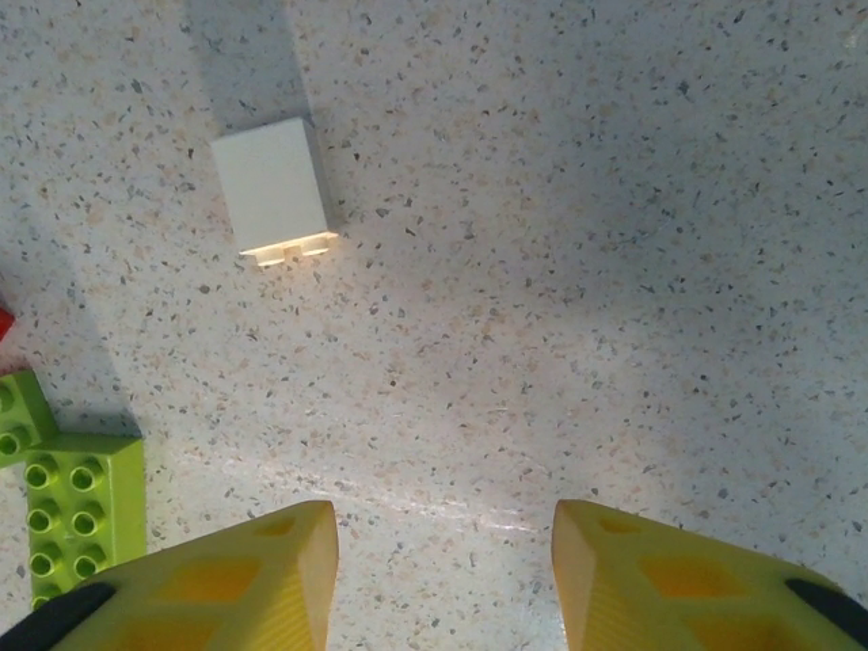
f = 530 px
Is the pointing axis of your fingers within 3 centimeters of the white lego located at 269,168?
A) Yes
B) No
B

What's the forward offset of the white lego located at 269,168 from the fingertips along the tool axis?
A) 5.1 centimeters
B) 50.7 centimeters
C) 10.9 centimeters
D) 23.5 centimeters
C

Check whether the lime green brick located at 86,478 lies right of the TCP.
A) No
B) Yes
A

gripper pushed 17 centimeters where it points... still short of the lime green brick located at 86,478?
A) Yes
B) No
B

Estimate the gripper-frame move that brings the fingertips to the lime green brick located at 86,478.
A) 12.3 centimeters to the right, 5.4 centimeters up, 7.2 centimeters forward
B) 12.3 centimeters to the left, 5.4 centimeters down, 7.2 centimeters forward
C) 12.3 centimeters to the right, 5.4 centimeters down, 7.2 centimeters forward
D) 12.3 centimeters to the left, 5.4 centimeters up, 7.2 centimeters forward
B

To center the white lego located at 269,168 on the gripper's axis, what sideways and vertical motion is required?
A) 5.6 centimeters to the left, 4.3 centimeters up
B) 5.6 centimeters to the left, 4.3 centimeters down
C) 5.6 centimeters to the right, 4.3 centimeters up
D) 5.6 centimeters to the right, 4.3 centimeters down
A

